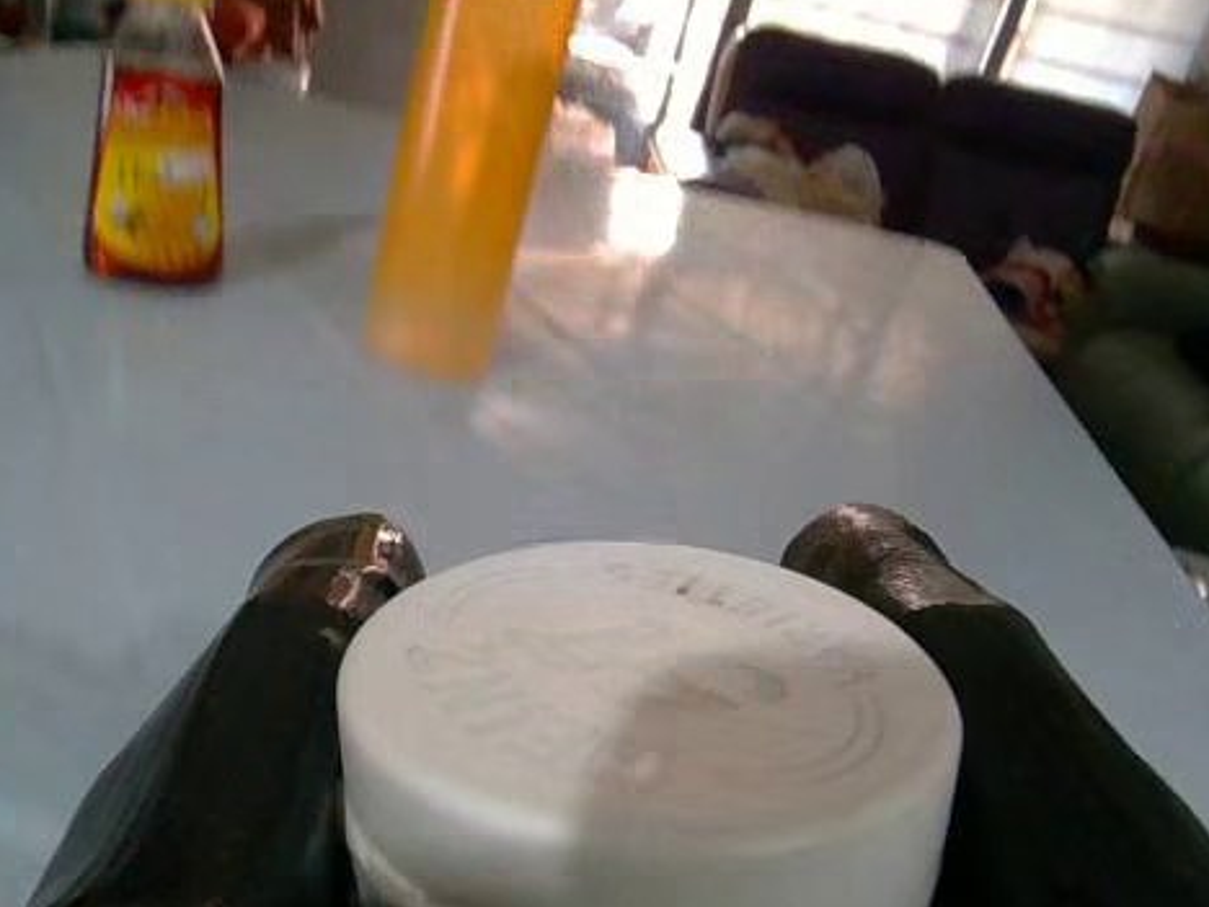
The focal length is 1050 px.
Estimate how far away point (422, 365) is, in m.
0.415
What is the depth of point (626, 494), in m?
0.358
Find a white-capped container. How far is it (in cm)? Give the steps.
Position in the image: (652, 773)
Opposite edges: (350, 833), (941, 833)
Size in the image = 941 − 350 = 591 px
Actual size ≈ 3.3 cm
Distance from the camera = focal length × actual size ÷ size in the image = 1050 × 3.3 ÷ 591 = 5.9 cm
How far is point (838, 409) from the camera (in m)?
0.486
